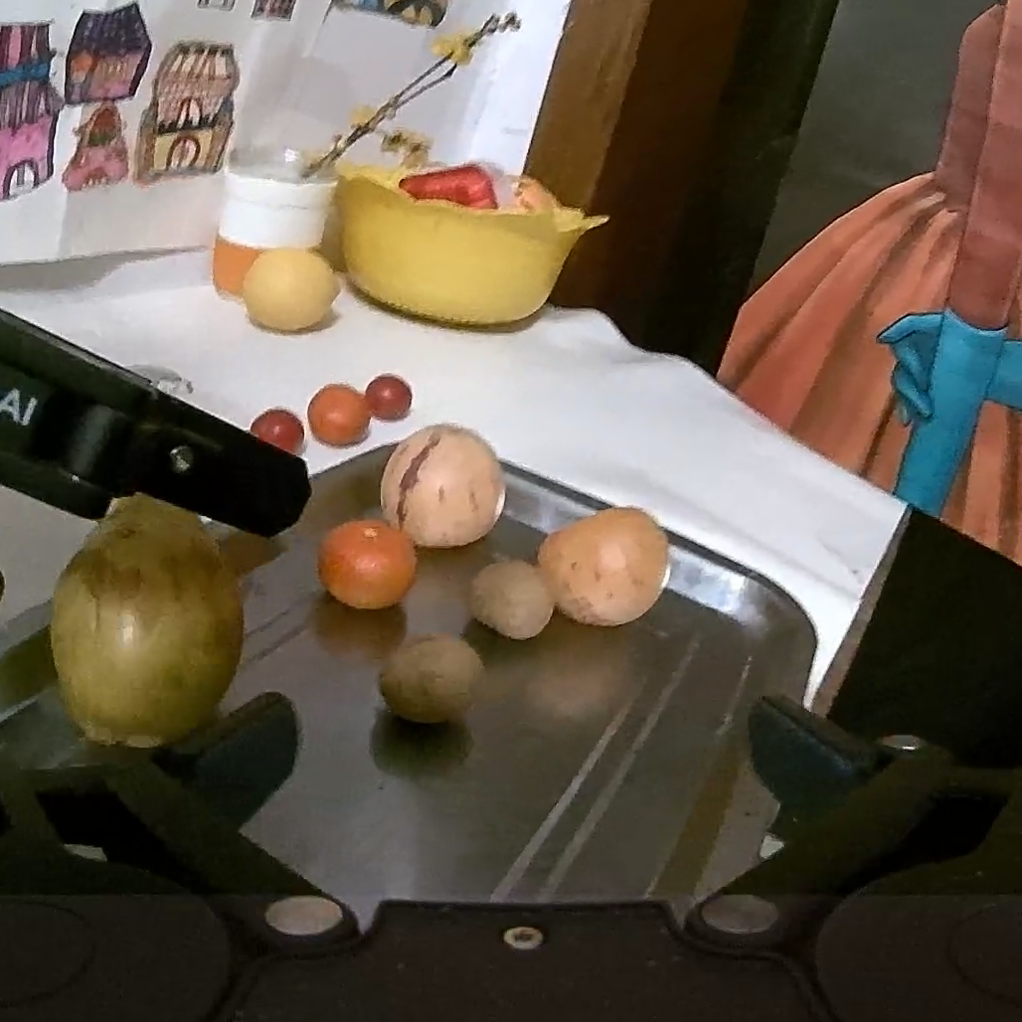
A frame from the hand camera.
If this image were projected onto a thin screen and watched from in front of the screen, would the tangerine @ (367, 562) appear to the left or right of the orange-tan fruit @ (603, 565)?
left

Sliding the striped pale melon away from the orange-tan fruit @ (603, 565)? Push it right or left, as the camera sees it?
left

